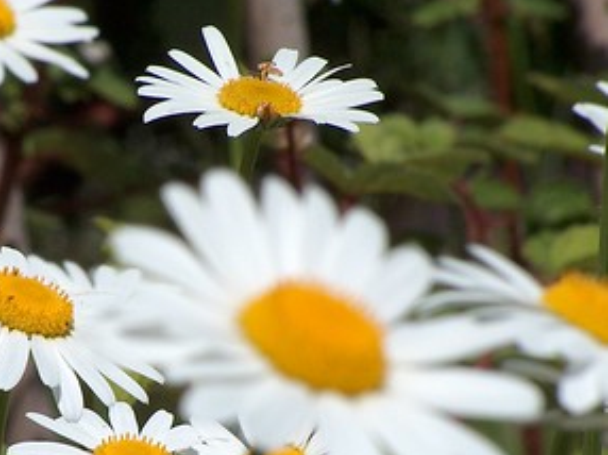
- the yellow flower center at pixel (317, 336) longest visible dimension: 2 cm
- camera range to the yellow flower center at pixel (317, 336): 33 cm
